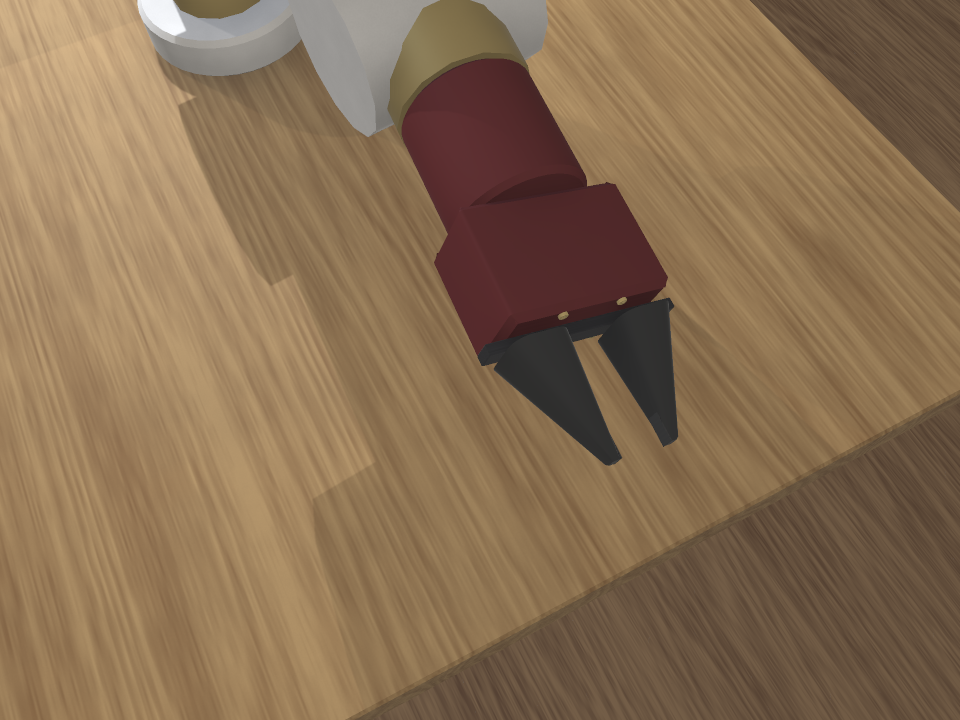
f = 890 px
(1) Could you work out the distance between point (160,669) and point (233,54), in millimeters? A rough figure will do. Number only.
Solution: 445
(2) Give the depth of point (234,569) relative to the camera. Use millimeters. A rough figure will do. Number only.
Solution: 508
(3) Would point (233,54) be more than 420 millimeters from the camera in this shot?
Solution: yep
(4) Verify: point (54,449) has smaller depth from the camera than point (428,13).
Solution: nope
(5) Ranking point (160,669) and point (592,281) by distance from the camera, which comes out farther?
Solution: point (160,669)
